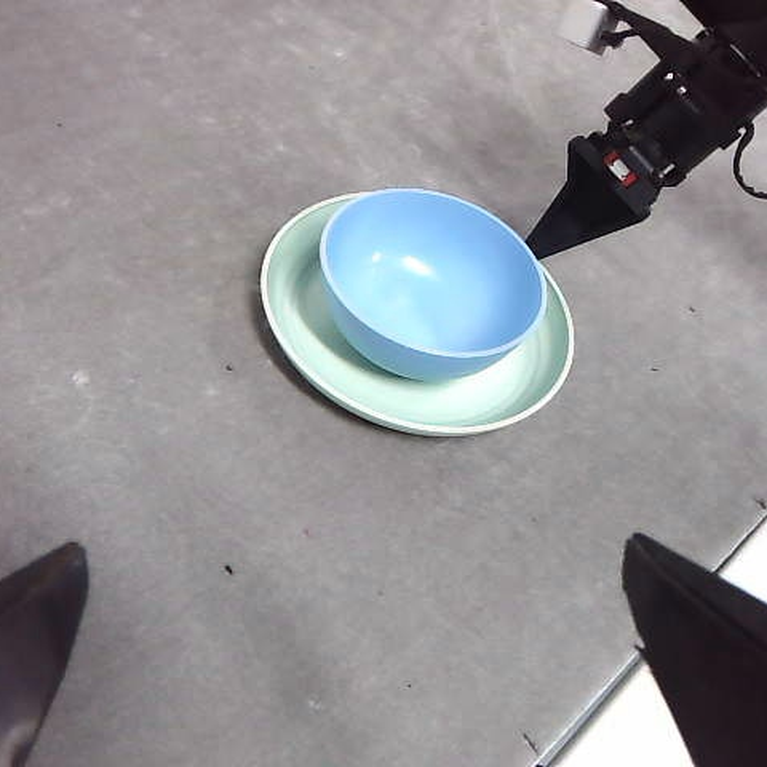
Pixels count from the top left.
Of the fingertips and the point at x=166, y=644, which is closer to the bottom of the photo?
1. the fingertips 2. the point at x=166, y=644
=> 2.
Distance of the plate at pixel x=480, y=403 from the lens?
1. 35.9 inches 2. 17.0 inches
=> 2.
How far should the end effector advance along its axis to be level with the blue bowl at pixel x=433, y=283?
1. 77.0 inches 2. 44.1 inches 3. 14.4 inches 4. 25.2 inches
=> 3.
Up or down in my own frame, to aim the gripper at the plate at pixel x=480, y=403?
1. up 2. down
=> 2.
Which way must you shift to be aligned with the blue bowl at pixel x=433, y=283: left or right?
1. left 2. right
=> 2.
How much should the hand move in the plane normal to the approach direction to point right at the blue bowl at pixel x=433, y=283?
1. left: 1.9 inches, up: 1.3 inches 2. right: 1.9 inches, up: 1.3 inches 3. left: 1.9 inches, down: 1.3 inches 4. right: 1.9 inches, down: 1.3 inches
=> 4.
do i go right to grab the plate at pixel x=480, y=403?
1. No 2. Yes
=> 2.
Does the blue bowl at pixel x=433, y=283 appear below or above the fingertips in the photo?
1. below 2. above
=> 2.
